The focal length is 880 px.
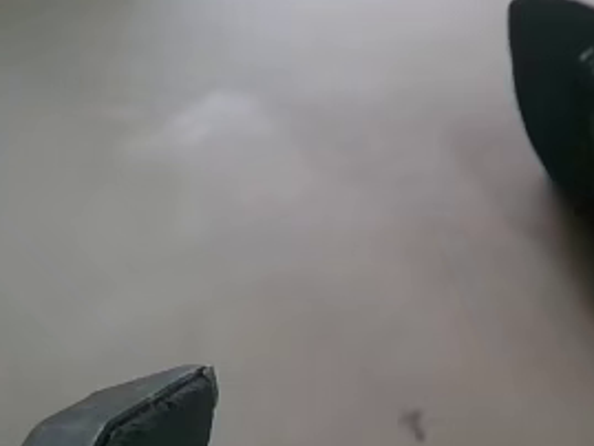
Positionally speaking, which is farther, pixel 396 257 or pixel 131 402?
pixel 396 257

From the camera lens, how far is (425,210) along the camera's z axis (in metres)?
0.254

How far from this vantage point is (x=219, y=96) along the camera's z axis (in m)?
0.274

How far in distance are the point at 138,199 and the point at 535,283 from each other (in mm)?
109

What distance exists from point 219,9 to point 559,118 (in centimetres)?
13.4

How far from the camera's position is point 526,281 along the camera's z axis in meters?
0.240

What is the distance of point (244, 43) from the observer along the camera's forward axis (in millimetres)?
302

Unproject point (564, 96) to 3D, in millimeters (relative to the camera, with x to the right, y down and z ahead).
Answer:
(71, -34, 228)

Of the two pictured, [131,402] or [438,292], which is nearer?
[131,402]

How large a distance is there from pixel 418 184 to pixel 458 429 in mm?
93

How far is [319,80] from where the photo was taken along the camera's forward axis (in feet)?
0.969

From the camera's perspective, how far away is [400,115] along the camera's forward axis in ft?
0.953

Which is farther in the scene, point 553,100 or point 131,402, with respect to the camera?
point 553,100

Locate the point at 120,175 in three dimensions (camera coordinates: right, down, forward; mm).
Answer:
(-44, -11, 235)

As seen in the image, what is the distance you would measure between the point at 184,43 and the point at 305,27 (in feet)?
0.162

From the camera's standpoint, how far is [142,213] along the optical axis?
0.739ft

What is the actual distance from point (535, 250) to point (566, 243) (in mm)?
12

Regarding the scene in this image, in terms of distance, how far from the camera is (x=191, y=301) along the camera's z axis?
8.09 inches

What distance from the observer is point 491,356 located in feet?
0.698

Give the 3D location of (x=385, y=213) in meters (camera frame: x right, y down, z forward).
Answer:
(0.025, -0.003, 0.249)

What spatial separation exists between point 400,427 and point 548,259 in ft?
0.282
